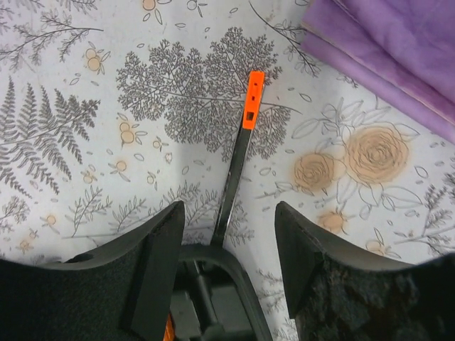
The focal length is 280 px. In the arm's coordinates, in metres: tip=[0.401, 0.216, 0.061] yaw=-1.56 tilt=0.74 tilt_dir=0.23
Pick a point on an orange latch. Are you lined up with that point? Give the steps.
Orange latch: pixel (257, 76)
Going straight down, the gripper lands at: (244, 187)
Error right in the picture ≈ 0.009 m
Error up in the picture ≈ 0.077 m
Picture right, in the arm's axes = (cos(yaw), sin(yaw)) = (cos(-1.56), sin(-1.56)) = (0.011, -1.000)
Picture up, in the arm's axes = (-sin(yaw), cos(yaw)) = (1.000, 0.011)
Move = error right × picture right + error up × picture up = 0.009 × (0.011, -1.000) + 0.077 × (1.000, 0.011) = (0.077, -0.008) m
New position = tip + move = (0.401, 0.216) + (0.077, -0.008) = (0.478, 0.208) m
Length of the move = √(0.077² + (-0.008)²) = 0.077 m
Lined up (within 0.02 m)? 0.077 ≥ 0.02, so no
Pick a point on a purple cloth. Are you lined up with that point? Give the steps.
Purple cloth: pixel (335, 20)
Going straight down, the gripper lands at: (244, 187)
Error right in the picture ≈ 0.055 m
Error up in the picture ≈ 0.104 m
Picture right, in the arm's axes = (cos(yaw), sin(yaw)) = (cos(-1.56), sin(-1.56)) = (0.011, -1.000)
Picture up, in the arm's axes = (-sin(yaw), cos(yaw)) = (1.000, 0.011)
Move = error right × picture right + error up × picture up = 0.055 × (0.011, -1.000) + 0.104 × (1.000, 0.011) = (0.105, -0.054) m
New position = tip + move = (0.401, 0.216) + (0.105, -0.054) = (0.506, 0.162) m
Length of the move = √(0.105² + (-0.054)²) = 0.118 m
Lined up (within 0.02 m)? 0.118 ≥ 0.02, so no
